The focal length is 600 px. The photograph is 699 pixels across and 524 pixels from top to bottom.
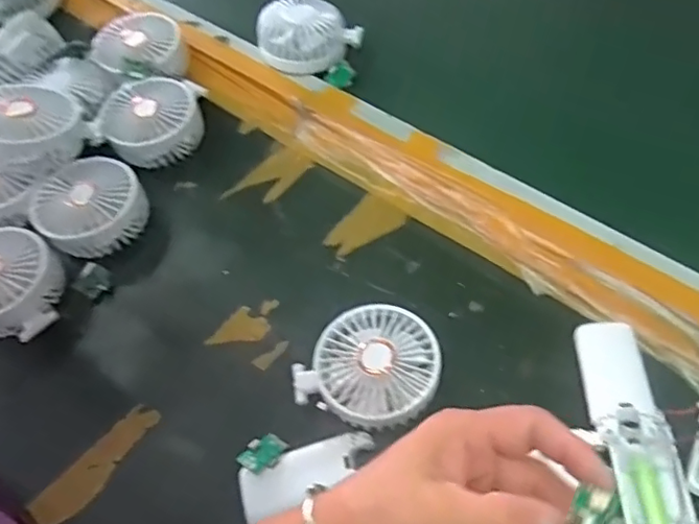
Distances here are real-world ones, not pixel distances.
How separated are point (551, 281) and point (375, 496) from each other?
0.285 meters

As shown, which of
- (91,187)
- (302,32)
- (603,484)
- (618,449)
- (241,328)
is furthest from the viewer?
(302,32)

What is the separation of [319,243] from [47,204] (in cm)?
24.1

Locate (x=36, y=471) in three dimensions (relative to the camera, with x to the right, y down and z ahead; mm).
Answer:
(-269, 182, 545)

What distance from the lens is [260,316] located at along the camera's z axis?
50.4 cm

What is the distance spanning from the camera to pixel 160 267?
1.818ft

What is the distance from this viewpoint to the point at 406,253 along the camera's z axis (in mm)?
521

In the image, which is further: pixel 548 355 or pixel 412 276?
pixel 412 276

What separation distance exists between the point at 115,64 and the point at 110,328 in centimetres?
29.1

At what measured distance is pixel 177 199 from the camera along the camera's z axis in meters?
0.598

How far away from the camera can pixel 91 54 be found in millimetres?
656

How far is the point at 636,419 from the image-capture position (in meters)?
0.392

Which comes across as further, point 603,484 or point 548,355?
point 548,355

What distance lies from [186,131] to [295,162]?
106 millimetres

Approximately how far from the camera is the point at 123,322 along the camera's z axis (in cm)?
54.5

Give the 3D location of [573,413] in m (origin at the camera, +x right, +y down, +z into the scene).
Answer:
(0.160, 0.108, 0.413)

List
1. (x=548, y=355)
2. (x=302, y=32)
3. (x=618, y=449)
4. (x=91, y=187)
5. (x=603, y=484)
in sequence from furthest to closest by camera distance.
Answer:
(x=302, y=32)
(x=91, y=187)
(x=548, y=355)
(x=618, y=449)
(x=603, y=484)

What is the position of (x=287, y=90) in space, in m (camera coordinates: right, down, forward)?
(-0.063, -0.181, 0.652)

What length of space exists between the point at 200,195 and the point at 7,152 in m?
0.158

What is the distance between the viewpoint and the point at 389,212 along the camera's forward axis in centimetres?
54.0

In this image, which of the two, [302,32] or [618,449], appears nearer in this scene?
[618,449]

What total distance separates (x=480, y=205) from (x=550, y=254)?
0.075 metres

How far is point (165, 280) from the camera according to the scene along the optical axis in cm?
55.3
